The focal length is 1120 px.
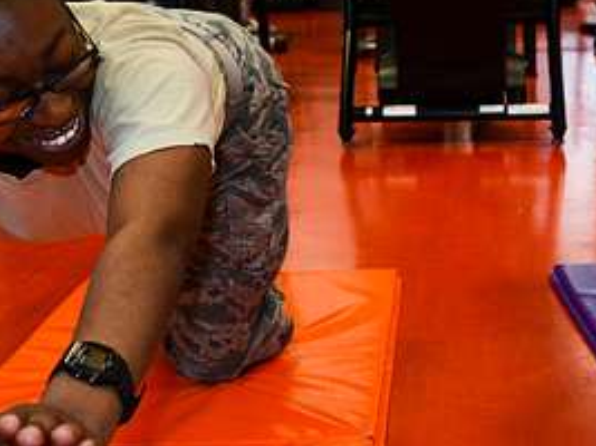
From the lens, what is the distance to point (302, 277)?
2.49 meters

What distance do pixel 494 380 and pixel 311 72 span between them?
409 cm

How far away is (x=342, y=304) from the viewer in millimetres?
2290

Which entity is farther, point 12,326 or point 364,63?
point 364,63

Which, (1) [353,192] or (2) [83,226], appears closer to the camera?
(2) [83,226]

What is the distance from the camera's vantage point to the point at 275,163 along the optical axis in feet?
6.31

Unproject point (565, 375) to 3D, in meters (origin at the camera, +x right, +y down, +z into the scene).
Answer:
(0.50, 0.29, 2.06)

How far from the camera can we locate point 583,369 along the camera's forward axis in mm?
2084

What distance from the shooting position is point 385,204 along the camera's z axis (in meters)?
3.29

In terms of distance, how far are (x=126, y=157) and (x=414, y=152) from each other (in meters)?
2.81

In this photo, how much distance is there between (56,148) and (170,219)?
0.62 ft

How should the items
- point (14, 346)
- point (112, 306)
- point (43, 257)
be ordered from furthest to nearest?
point (43, 257), point (14, 346), point (112, 306)

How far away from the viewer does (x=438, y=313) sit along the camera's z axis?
7.92ft

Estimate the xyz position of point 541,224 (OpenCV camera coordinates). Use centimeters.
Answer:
(66, 1, 300)

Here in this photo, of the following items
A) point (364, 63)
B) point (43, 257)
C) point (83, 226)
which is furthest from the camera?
point (364, 63)

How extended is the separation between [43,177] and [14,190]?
4 centimetres

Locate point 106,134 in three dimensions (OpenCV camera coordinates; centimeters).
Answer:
(-21, -10, 126)

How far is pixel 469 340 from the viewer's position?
7.41 ft

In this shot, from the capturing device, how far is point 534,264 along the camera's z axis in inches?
106

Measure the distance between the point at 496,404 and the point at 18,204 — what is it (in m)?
0.91

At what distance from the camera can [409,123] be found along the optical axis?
4.47m

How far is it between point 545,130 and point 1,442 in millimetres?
3578

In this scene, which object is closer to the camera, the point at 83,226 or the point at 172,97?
the point at 172,97
